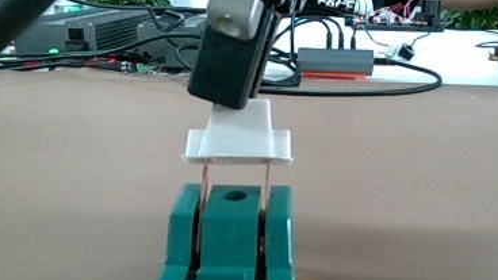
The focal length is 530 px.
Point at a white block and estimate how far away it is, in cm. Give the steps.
Pixel: (238, 134)
Opposite edges: (186, 160), (290, 143)
Size in the image = sqrt((290 - 186)^2 + (160 - 143)^2) = 105 px
Actual size ≈ 3.8 cm
Depth = focal length * actual size / size in the image = 530 * 3.8 / 105 = 19.2 cm
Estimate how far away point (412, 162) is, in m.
0.360
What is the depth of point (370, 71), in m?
0.635
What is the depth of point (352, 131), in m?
0.426
